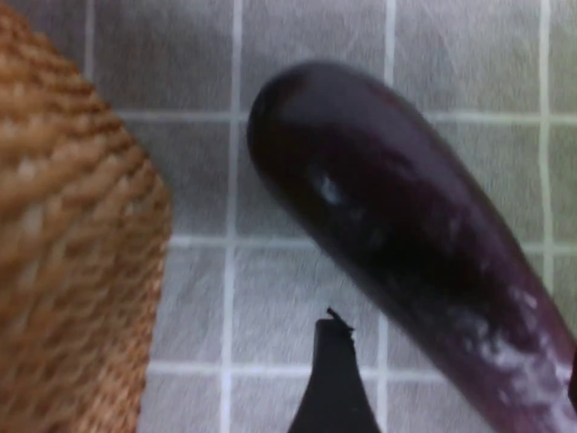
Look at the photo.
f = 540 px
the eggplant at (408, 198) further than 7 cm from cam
yes
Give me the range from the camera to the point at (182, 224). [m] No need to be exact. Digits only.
0.18
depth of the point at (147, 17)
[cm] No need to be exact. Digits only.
18
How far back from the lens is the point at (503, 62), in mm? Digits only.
182
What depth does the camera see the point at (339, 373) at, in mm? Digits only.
97
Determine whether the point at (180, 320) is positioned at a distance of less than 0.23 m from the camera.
yes
